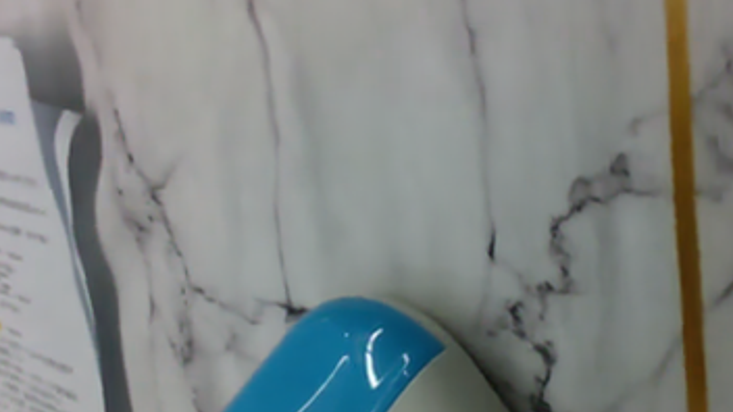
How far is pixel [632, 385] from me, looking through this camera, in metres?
0.248 metres.
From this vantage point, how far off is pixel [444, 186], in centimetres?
27.8 centimetres.
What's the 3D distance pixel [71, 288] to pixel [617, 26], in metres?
0.287 metres.
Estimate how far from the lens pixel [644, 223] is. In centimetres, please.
23.6 centimetres.
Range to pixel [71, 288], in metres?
0.427 metres.
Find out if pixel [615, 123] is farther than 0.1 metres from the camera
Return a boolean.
True
